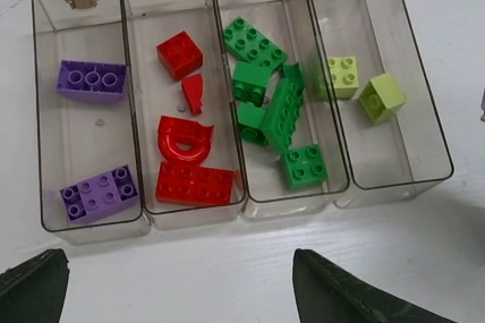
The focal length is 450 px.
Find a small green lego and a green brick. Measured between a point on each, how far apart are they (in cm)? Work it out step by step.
Small green lego: at (383, 96), depth ≈ 37.9 cm
Green brick: at (305, 169), depth ≈ 37.7 cm
Difference across the image ≈ 9.3 cm
Depth difference = 37.9 - 37.7 = 0.2 cm
Straight-line distance = √(difference across the image² + depth difference²) = √(9.3² + 0.2²) = 9.3 cm
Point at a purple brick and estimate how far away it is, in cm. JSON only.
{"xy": [85, 82], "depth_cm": 40.6}
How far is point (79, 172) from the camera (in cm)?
40.4
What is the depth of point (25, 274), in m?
0.119
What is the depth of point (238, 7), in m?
0.442
